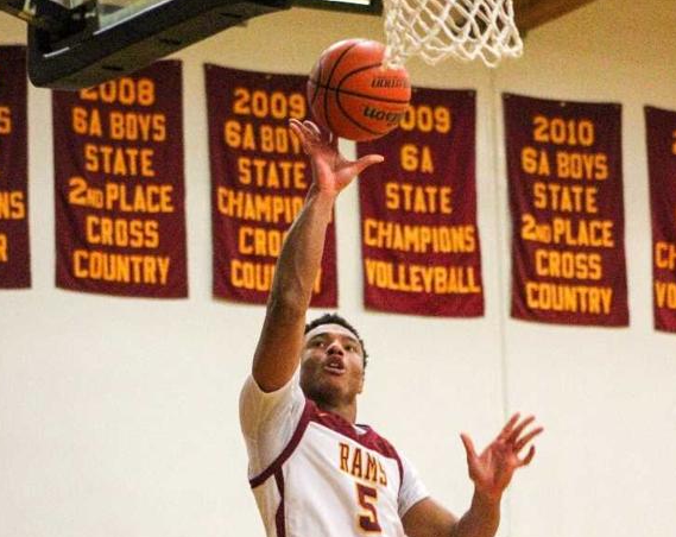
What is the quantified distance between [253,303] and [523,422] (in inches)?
188

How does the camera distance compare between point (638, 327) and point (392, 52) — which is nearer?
point (392, 52)

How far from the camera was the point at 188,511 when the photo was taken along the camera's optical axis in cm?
981

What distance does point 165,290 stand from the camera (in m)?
10.0

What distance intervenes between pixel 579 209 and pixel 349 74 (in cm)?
586

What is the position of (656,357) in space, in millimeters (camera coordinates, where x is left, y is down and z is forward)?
(-2166, 602, 11266)

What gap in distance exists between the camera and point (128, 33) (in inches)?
232

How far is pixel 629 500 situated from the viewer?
10.9 metres

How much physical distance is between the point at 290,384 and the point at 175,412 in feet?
15.7

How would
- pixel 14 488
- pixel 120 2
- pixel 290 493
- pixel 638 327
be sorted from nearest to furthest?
pixel 290 493 → pixel 120 2 → pixel 14 488 → pixel 638 327

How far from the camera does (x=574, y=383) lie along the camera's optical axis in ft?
36.1

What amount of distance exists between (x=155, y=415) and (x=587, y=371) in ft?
9.85

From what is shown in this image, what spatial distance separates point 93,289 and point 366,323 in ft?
5.82

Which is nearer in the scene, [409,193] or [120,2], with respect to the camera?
[120,2]

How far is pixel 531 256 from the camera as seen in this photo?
435 inches

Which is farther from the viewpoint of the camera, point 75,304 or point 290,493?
point 75,304

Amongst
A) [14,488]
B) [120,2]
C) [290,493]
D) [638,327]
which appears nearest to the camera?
[290,493]

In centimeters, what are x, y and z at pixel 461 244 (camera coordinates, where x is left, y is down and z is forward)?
(-81, -16, 1089)

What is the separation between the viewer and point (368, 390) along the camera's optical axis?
34.3 ft

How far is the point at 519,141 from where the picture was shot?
11.2 metres

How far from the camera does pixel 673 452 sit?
36.5 ft

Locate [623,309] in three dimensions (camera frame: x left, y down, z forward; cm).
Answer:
(-193, 28, 1121)

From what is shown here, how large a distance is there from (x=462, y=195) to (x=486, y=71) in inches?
36.7
